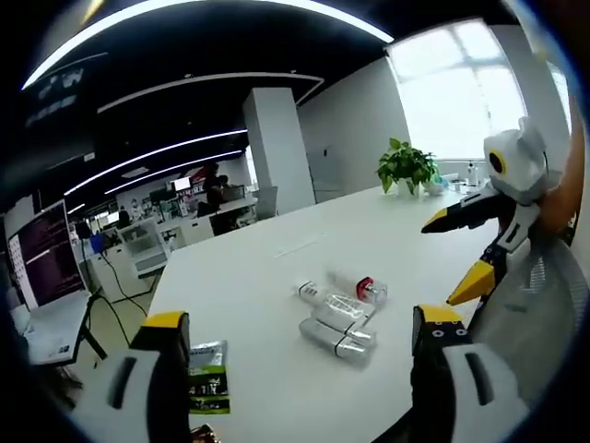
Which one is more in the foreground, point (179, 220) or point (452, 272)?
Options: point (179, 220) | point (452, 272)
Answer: point (452, 272)
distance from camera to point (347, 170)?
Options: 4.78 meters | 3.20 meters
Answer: 3.20 meters
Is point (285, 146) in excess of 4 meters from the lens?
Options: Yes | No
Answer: No
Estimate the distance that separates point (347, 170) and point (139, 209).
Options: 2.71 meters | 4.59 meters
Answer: 4.59 meters
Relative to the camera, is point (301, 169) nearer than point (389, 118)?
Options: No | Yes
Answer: No
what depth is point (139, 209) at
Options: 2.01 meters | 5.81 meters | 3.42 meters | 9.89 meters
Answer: 3.42 meters
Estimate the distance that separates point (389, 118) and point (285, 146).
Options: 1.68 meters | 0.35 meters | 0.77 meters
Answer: 1.68 meters
